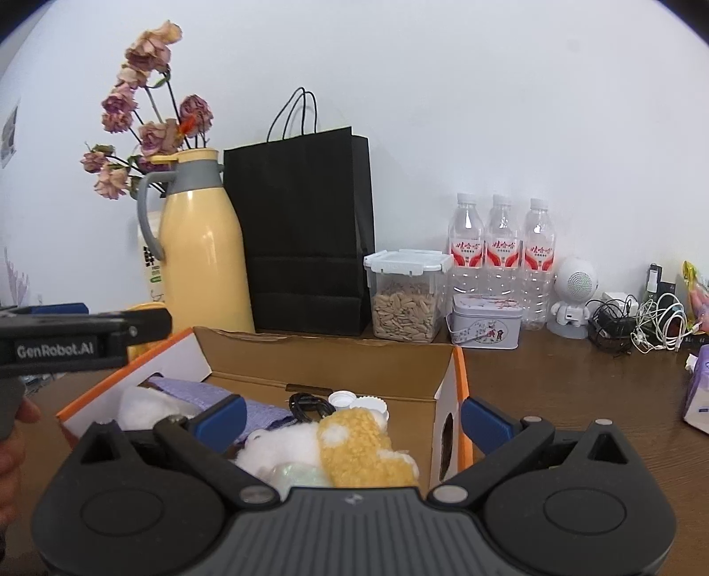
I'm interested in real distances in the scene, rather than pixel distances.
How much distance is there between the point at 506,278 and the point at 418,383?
0.278m

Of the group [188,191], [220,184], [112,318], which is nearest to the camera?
[112,318]

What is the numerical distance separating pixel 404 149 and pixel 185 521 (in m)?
0.590

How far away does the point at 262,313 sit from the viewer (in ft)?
1.886

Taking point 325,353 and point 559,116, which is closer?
point 325,353

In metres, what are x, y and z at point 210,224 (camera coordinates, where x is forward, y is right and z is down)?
(0.415, -0.203, -0.134)

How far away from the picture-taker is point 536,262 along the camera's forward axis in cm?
47.3

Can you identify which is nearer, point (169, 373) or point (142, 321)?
point (142, 321)

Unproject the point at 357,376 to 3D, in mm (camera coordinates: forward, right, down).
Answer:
(357, 2, 61)

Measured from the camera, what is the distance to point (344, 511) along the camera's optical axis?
0.169 ft

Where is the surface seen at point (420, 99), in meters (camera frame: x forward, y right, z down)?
(0.474, 0.113, -0.387)

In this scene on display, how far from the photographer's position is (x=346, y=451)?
20.8cm

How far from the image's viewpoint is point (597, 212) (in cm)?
45.4

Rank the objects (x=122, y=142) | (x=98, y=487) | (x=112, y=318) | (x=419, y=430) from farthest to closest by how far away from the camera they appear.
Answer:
(x=122, y=142), (x=419, y=430), (x=112, y=318), (x=98, y=487)

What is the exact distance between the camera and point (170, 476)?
0.055 metres

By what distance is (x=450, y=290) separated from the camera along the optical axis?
1.676ft

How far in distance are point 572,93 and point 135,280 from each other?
1.140 m

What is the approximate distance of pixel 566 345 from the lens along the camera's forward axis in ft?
1.494

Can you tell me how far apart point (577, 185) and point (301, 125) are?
522mm

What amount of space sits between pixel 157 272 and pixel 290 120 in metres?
0.385

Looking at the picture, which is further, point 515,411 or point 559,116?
point 559,116

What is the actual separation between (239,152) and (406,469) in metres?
0.546

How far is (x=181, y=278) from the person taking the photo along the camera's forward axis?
418mm
